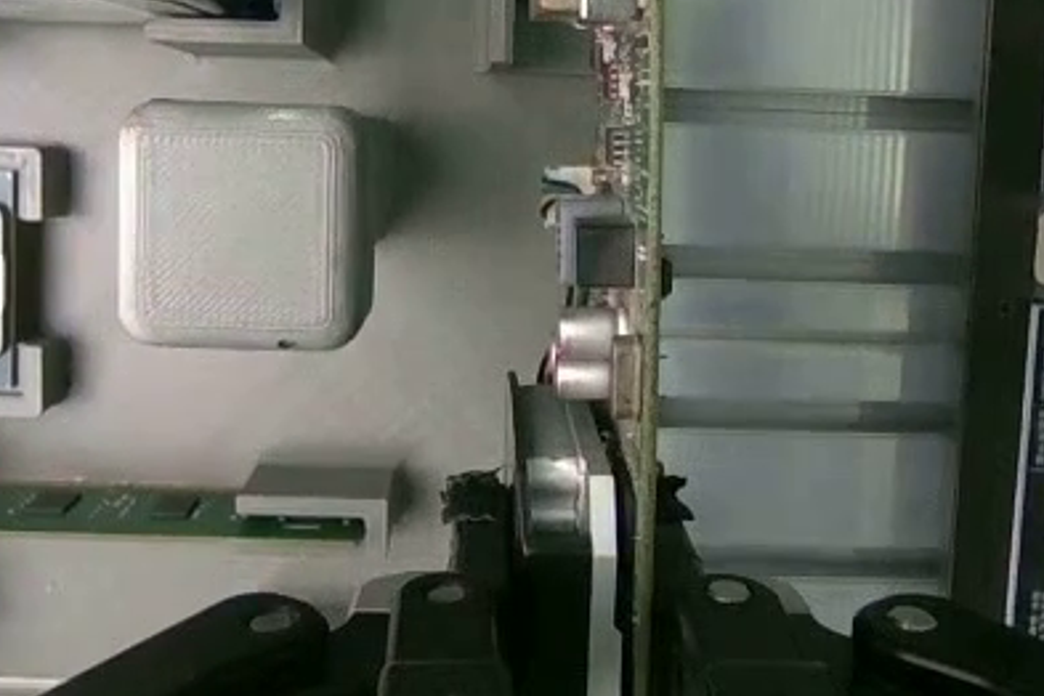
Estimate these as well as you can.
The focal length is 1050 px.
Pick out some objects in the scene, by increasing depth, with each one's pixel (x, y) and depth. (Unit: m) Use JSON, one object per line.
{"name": "gray square box", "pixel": [243, 224], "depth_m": 0.119}
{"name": "gray plastic holder", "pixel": [365, 492], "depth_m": 0.247}

